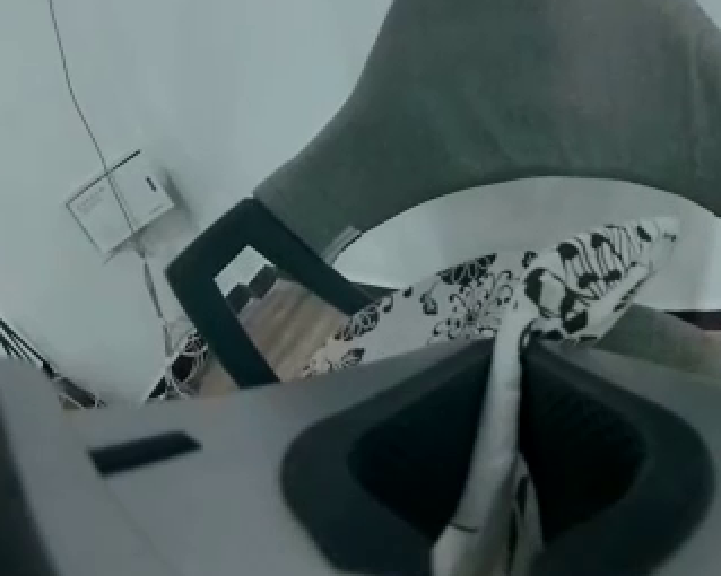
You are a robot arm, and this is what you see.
[request] Locate the fabric and estimate the distance from the camera (centimeters).
[reply] (x=500, y=272), 35.1 centimetres
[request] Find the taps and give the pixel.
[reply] taps not found
